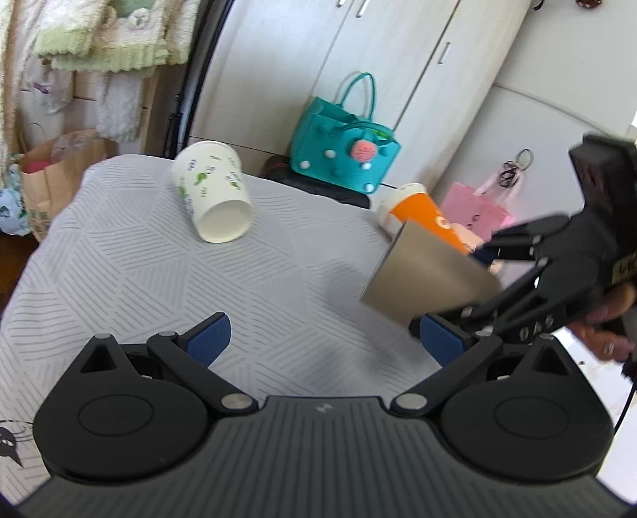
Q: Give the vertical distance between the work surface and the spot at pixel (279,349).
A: About 0.00 metres
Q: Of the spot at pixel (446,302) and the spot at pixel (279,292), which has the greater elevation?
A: The spot at pixel (446,302)
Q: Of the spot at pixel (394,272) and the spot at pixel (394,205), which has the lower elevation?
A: The spot at pixel (394,205)
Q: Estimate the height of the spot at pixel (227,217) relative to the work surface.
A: About 0.03 metres
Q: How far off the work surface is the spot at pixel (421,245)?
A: About 0.09 metres
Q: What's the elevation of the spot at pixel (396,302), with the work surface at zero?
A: About 0.06 metres
